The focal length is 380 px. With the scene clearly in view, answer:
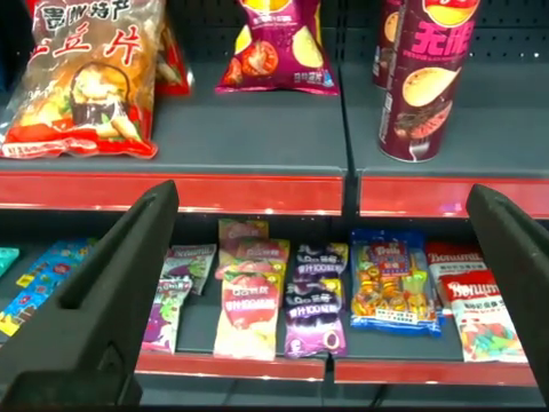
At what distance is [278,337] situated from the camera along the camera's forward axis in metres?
0.674

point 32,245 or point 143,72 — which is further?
point 32,245

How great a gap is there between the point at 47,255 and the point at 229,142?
24.77 inches

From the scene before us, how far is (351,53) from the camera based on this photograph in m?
0.574

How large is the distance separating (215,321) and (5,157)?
16.90 inches

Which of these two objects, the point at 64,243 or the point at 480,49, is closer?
the point at 480,49

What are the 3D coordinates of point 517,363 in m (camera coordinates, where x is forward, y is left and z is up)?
(0.627, -0.426, -0.276)

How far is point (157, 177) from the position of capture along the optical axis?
0.393m

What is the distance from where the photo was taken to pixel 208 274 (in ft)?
2.530

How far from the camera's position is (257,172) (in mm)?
385

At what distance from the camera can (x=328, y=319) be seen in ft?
2.233

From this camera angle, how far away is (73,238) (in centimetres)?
91.5

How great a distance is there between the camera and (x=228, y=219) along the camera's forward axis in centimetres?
84.6

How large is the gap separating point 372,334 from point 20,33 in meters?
0.760

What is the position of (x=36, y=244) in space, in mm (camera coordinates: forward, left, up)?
(918, 561, -91)

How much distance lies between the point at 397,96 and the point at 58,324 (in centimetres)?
34.8

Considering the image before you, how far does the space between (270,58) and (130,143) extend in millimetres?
205

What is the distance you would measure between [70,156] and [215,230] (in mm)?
470

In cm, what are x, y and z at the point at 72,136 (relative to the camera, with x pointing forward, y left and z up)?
(41.5, 21.5, 7.4)

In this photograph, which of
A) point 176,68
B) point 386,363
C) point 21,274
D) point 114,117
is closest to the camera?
point 114,117

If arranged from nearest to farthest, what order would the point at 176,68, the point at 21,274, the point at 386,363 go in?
the point at 176,68 < the point at 386,363 < the point at 21,274

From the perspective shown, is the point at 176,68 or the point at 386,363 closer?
the point at 176,68

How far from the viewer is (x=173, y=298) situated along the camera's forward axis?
71.6cm
